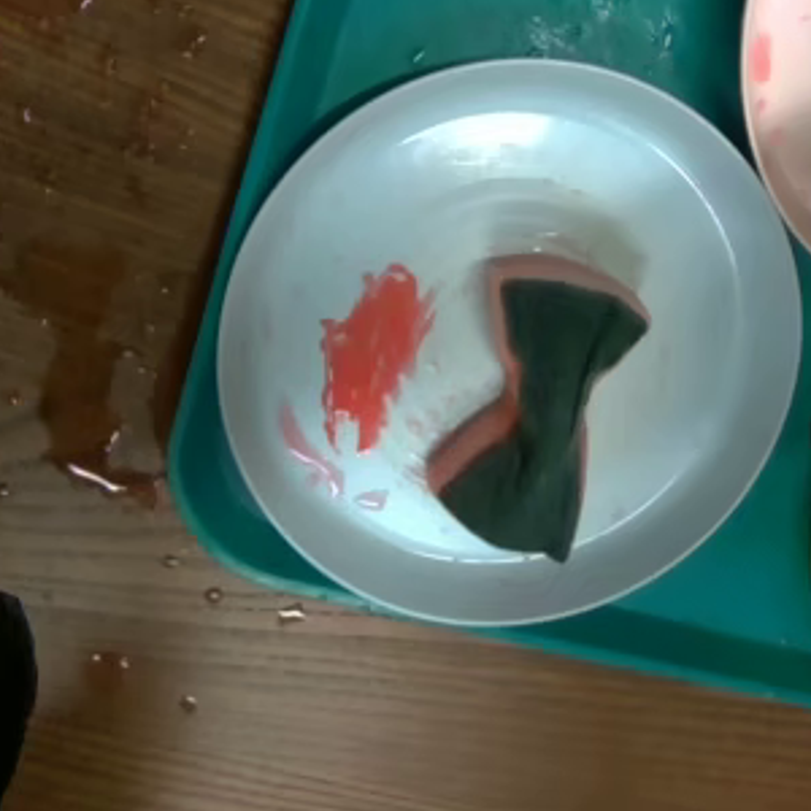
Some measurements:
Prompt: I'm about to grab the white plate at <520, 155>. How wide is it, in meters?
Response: 0.188

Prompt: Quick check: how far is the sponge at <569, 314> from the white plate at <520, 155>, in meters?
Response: 0.053

